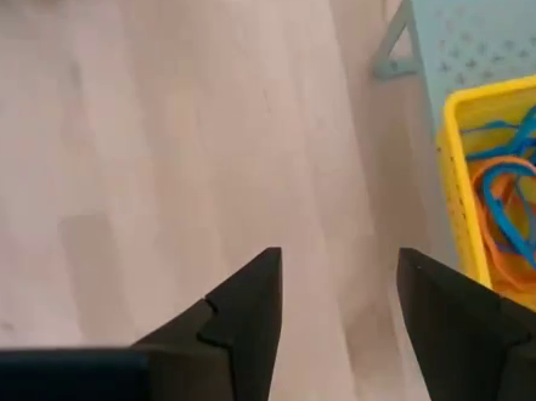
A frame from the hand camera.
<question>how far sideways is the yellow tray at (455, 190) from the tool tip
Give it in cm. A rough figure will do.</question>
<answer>right 6 centimeters</answer>
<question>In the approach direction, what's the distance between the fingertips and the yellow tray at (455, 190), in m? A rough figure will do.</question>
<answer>0.09 meters</answer>
